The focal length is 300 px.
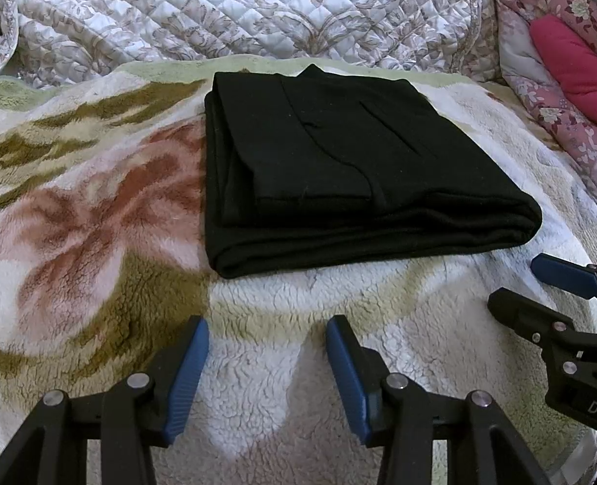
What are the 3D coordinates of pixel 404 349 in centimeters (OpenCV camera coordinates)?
(4.5, 4.5, 11.4)

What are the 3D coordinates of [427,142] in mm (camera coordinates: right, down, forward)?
(90, -67, 183)

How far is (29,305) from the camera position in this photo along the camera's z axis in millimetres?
110

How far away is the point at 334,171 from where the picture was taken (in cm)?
13.0

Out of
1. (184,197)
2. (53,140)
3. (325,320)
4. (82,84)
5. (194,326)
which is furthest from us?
(82,84)

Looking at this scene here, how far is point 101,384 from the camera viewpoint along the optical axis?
90 millimetres

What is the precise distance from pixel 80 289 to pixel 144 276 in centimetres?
4.1

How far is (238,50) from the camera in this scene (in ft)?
1.130

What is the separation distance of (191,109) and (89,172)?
0.351 feet

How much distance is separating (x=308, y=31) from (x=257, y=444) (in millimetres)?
442

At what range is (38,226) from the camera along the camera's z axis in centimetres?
14.3

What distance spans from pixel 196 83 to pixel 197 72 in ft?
0.098

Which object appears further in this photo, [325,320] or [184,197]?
[184,197]

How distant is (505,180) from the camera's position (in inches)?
6.44

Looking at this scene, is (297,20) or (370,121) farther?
(297,20)

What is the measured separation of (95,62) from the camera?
29.3cm

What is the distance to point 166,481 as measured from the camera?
7.2 cm

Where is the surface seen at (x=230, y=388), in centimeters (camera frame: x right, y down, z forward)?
(-2.4, 5.4, 9.9)

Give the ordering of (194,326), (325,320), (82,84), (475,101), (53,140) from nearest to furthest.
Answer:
1. (194,326)
2. (325,320)
3. (53,140)
4. (82,84)
5. (475,101)

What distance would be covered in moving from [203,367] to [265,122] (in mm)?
138

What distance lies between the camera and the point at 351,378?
0.082 meters

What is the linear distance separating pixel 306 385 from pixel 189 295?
0.061 metres

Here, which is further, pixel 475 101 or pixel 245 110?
pixel 475 101
